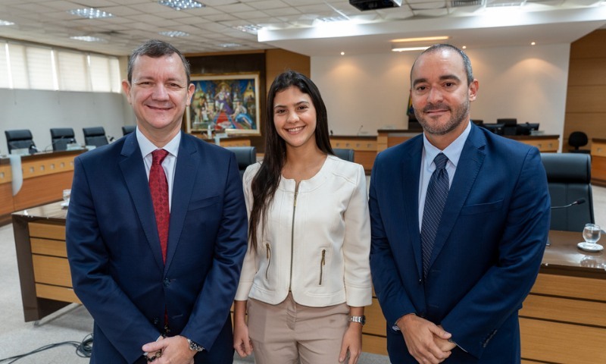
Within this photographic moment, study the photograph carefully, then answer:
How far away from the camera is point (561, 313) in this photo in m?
2.04

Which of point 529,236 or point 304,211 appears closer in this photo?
point 529,236

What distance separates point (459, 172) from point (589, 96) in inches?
457

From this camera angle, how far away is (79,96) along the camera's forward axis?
11805 mm

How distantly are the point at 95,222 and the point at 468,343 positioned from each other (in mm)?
1295

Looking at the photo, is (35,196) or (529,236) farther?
(35,196)

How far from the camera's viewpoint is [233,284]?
4.83 feet

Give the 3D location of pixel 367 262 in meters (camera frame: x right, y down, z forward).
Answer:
(0.25, 0.31, 1.57)

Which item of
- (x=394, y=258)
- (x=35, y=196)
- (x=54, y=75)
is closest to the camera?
(x=394, y=258)

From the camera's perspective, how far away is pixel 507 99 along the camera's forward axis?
10.6 m

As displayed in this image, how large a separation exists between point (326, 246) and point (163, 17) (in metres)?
7.66

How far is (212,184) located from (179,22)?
25.9 feet

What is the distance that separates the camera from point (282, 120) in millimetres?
1570

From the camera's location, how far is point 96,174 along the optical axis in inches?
53.3

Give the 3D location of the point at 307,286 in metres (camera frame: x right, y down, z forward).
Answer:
(0.02, 0.39, 1.50)

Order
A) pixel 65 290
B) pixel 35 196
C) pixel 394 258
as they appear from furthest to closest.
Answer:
pixel 35 196 → pixel 65 290 → pixel 394 258

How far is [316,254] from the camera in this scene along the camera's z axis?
1506 mm

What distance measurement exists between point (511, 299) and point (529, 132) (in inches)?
341

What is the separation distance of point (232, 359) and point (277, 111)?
1.01 meters

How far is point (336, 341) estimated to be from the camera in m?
1.52

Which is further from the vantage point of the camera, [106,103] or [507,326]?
[106,103]

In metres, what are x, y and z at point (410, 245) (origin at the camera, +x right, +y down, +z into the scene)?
(0.38, 0.22, 1.41)

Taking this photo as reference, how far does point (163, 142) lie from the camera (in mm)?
1456
